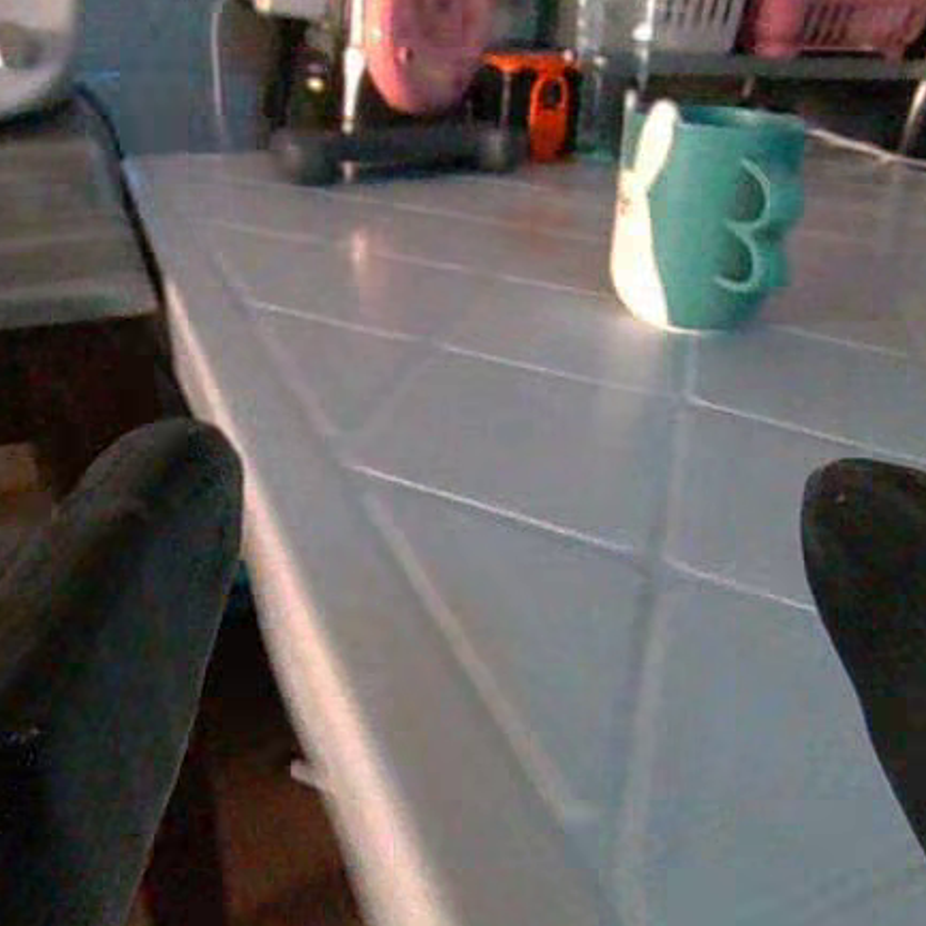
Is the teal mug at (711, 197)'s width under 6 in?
Yes.

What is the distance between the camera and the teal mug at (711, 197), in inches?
14.0 in.

